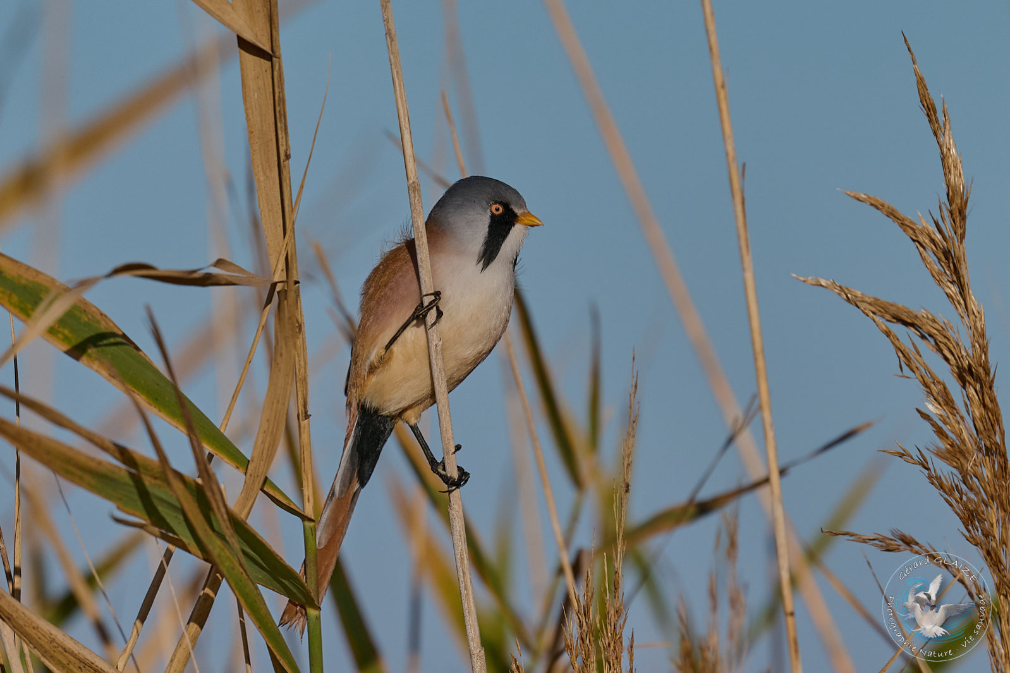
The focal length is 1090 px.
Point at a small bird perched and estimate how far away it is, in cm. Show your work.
Location: (402, 340)
Edge pixels: (281, 622), (499, 182)
Size in the image = sqrt((499 - 281)**2 + (622 - 182)**2) = 491 px
True size ~ 14.0 cm
Distance = focal length * true size / size in the image = 1090 * 14.0 / 491 = 31.1 cm
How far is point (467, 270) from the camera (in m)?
0.304
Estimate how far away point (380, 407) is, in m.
0.324
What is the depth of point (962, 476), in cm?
23.7
